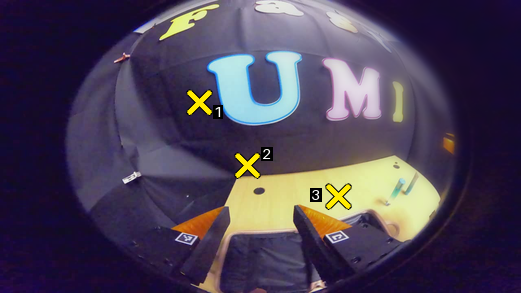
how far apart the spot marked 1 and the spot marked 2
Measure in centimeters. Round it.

That's roughly 39 cm.

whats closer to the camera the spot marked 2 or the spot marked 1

The spot marked 1 is nearer.

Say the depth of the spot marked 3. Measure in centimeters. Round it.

About 44 cm from the camera.

